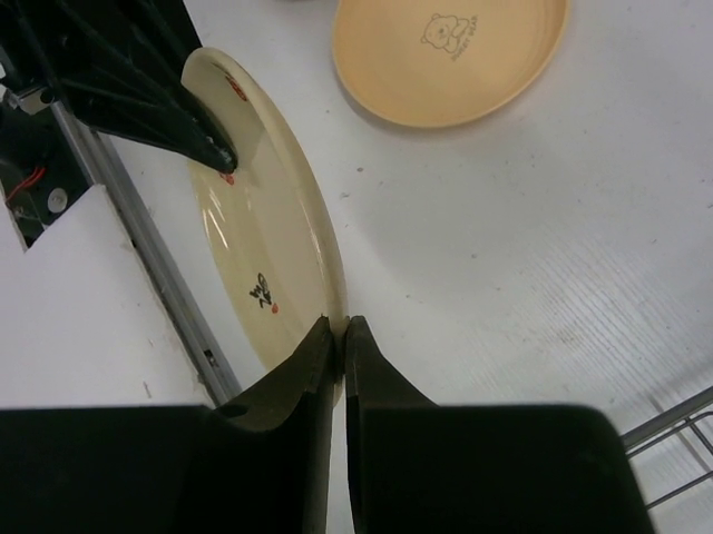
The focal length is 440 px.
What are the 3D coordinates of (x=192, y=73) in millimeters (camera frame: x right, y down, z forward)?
(-69, -81, 181)

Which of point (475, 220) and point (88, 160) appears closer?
point (475, 220)

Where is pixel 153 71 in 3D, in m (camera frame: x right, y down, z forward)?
(-0.085, -0.082, 0.181)

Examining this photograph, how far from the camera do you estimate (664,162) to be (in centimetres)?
32.5

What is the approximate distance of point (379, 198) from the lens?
0.391m

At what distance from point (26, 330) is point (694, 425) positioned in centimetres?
64.2

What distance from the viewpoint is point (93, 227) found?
48.6 cm

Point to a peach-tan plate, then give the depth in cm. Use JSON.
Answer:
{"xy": [446, 50], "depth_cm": 38.6}

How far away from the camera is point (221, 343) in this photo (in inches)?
16.50

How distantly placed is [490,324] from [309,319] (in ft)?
0.642

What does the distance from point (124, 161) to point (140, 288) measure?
0.149 meters

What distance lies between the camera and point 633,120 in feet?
1.101

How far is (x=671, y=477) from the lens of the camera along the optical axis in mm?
297

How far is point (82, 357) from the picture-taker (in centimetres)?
46.5

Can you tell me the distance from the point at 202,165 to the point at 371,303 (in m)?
0.197

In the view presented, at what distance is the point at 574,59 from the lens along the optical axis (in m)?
0.355

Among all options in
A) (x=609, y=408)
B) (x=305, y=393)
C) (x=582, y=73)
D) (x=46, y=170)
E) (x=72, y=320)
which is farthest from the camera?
(x=46, y=170)

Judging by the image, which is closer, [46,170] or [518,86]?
[518,86]
